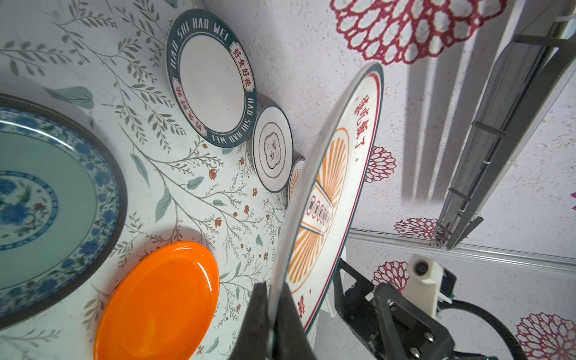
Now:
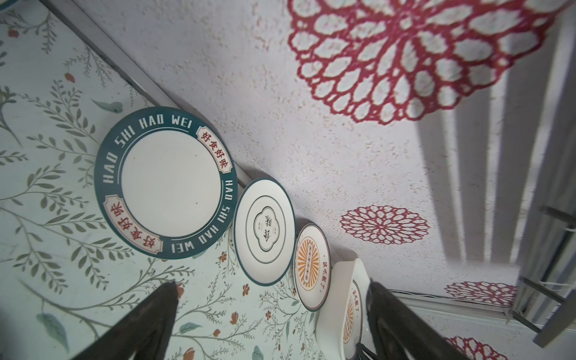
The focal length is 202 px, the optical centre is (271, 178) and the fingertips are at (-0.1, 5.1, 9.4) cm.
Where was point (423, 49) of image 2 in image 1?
[428, 0]
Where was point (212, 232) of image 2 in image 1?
[238, 136]
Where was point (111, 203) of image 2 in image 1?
[175, 85]
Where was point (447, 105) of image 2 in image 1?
[433, 53]
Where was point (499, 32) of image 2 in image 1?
out of view
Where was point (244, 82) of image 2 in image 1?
[282, 4]
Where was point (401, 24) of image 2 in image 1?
out of view
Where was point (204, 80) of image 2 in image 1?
out of view
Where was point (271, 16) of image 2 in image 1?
out of view
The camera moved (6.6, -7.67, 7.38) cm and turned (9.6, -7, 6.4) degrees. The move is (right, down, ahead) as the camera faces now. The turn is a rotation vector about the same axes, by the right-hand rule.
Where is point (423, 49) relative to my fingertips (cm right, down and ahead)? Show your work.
Match in image 1: (428, 0)
Lens distortion: small, but non-square pixels can throw off triangulation
Estimated depth ≈ 18.6 cm
Right of the camera ≈ 14.2 cm
Down from the camera ≈ -11.2 cm
From the fingertips = (right, down, depth) − fingertips = (14.2, -11.2, 18.6) − (-0.1, 5.1, 9.4) = (14.3, -16.3, 9.2) cm
Between the fingers? no
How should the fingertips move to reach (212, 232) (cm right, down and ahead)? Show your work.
Match in image 1: (238, 136)
Lens distortion: small, but non-square pixels can throw off triangulation
Estimated depth ≈ 28.8 cm
Right of the camera ≈ -8.4 cm
Down from the camera ≈ 7.2 cm
From the fingertips = (right, down, depth) − fingertips = (-8.4, 7.2, 28.8) − (-0.1, 5.1, 9.4) = (-8.3, 2.1, 19.4) cm
Between the fingers? no
